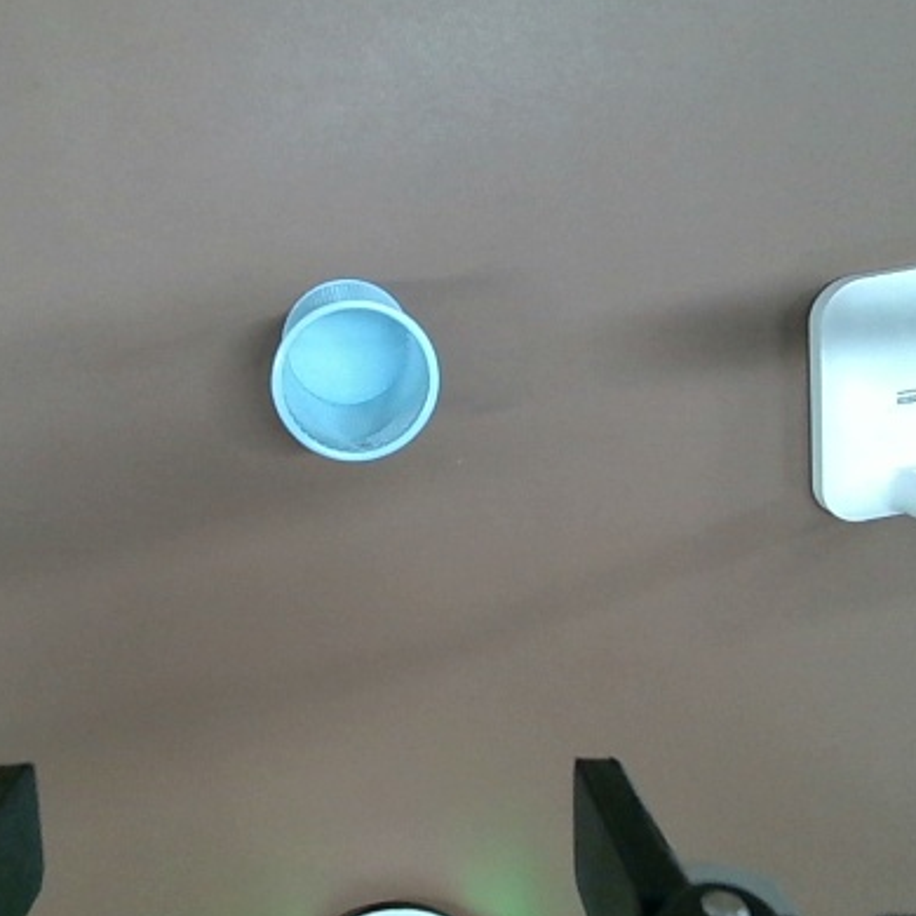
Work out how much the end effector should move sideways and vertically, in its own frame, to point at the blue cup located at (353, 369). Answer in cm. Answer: Right 0.6 cm; up 5.9 cm.
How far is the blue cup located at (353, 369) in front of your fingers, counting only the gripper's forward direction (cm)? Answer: 42.6 cm.
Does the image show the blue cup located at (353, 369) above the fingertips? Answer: Yes.
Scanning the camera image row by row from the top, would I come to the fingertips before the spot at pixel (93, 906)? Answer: Yes.
